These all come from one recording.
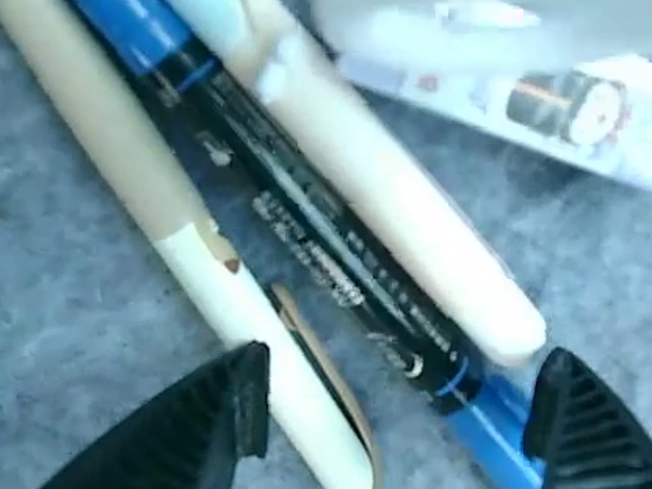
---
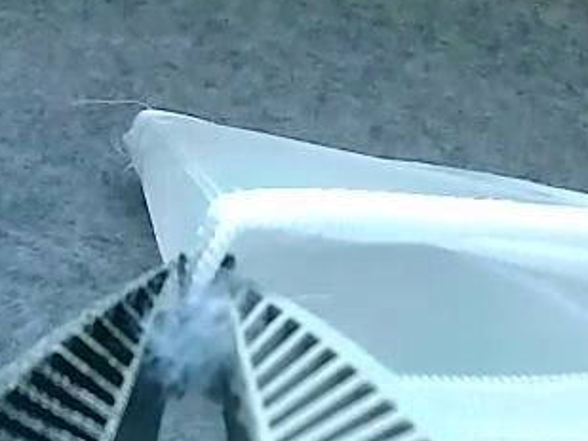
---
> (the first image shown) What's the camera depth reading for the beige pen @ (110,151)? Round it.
11 cm.
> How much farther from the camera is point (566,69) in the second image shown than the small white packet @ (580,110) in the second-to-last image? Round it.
27 cm.
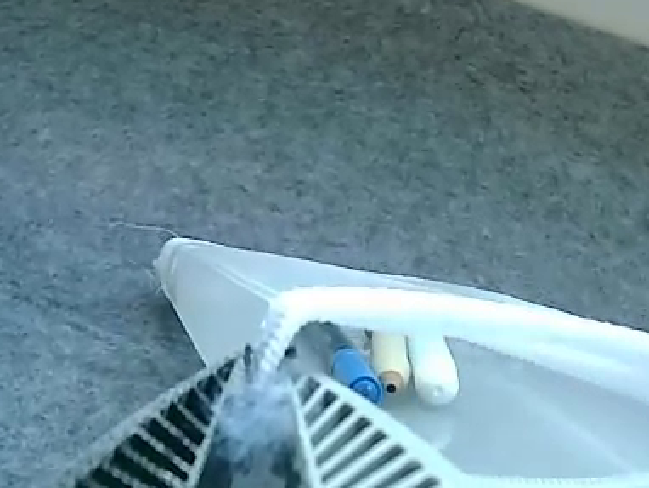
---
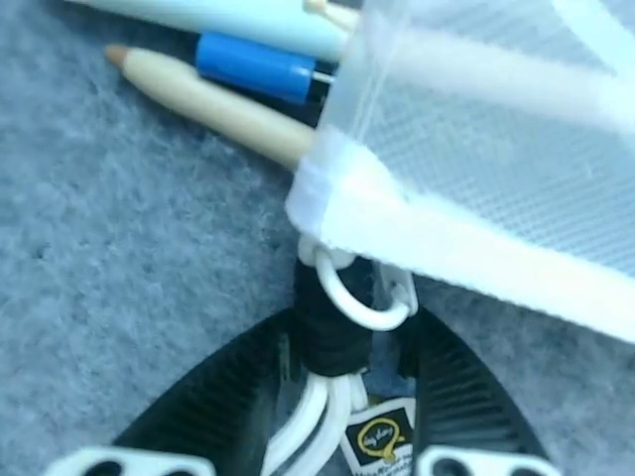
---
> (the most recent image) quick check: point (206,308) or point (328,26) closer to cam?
Point (328,26).
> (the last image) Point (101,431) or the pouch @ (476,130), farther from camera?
Point (101,431).
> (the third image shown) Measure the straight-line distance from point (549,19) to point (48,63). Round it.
28 cm.
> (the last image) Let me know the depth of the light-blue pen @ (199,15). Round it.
10 cm.
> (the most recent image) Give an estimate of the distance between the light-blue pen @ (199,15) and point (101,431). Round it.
12 cm.
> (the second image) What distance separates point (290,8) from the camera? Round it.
37 cm.
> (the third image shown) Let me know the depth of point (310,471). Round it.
10 cm.
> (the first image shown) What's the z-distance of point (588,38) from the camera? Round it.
10 cm.
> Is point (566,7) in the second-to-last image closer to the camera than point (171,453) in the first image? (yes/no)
No.
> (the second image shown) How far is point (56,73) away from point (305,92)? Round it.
10 cm.
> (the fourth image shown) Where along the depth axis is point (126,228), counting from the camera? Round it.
12 cm.
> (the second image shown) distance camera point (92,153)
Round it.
32 cm.
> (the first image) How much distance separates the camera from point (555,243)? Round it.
12 cm.
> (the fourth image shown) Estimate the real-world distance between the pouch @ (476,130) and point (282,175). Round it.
5 cm.
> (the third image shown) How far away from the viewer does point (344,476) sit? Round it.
10 cm.
